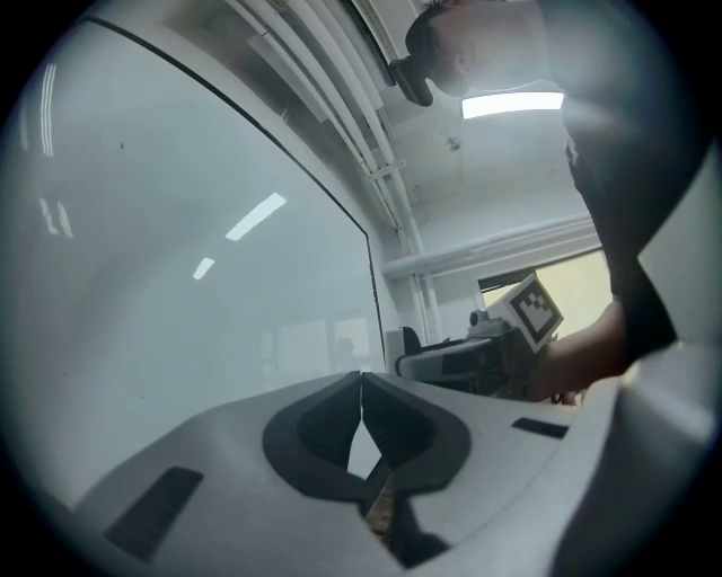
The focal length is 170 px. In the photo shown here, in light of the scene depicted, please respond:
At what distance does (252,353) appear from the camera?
19.9 centimetres

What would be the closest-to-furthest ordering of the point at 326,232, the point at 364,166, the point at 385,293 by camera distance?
the point at 326,232
the point at 364,166
the point at 385,293

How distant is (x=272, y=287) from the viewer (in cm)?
26.0

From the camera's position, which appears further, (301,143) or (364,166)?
(364,166)

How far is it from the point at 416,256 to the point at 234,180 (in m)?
1.882

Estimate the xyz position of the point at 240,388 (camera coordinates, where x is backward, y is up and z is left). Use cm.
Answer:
(-16.8, -12.5, 14.8)

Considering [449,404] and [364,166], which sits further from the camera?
[364,166]

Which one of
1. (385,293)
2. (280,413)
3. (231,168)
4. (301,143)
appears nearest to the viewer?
(280,413)

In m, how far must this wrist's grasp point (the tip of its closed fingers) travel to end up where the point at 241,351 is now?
0.180

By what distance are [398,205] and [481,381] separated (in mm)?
2496

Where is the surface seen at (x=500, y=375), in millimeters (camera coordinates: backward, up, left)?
(-132, -89, -142)

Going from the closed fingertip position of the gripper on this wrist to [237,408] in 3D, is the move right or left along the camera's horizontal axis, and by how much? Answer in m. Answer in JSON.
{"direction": "left", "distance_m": 0.065}

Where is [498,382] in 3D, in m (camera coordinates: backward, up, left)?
(-0.133, -0.098, -0.142)

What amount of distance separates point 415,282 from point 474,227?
113.2 cm

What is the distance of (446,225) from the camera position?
6.973 feet

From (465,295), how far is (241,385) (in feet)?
7.822

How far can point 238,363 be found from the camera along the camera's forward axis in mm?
177

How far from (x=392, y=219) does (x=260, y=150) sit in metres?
2.079

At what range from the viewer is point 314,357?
0.304 metres

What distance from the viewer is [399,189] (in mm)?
1737

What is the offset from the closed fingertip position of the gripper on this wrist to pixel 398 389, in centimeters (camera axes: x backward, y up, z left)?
(3.3, 0.3, -1.1)

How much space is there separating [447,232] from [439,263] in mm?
580

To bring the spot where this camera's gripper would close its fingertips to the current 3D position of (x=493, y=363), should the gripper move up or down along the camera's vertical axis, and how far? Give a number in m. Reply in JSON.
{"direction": "down", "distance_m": 0.021}

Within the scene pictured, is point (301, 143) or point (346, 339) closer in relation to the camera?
point (346, 339)

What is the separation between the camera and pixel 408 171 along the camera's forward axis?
2035 mm

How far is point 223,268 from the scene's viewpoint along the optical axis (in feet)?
0.626

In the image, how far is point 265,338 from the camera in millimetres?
225
